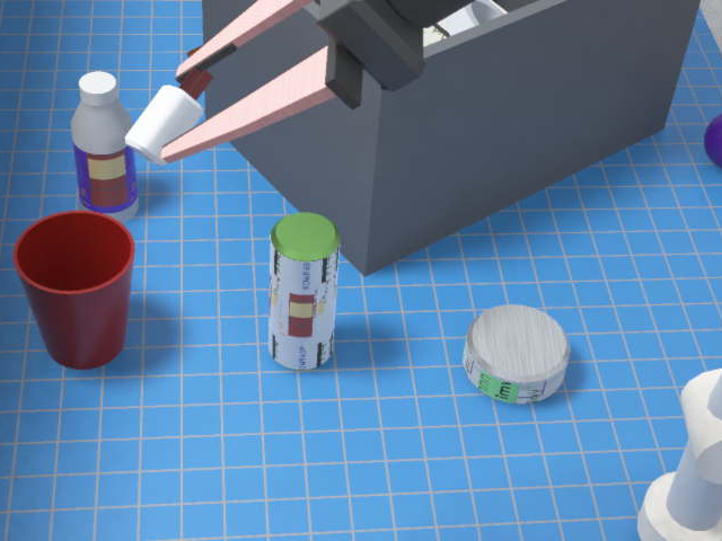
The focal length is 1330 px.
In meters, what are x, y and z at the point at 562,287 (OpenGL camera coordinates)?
(0.178, -0.015, -1.172)

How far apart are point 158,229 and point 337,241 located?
24.8 cm

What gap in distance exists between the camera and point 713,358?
1124 millimetres

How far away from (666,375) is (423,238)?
244 millimetres

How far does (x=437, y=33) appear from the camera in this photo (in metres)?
1.307

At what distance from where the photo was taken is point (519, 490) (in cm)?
101.6

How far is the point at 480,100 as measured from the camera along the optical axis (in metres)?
1.110

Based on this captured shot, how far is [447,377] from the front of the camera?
1.092 metres

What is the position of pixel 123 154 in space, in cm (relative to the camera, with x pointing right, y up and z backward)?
(-20.3, 9.9, -114.4)

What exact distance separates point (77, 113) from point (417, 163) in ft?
0.952

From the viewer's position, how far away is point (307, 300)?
1023 mm

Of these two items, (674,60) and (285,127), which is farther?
(674,60)

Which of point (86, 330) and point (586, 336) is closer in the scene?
point (86, 330)

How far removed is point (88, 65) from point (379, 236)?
0.402m

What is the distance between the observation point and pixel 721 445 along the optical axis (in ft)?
2.858

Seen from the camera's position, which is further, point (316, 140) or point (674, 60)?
point (674, 60)

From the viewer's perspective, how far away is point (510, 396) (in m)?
1.064
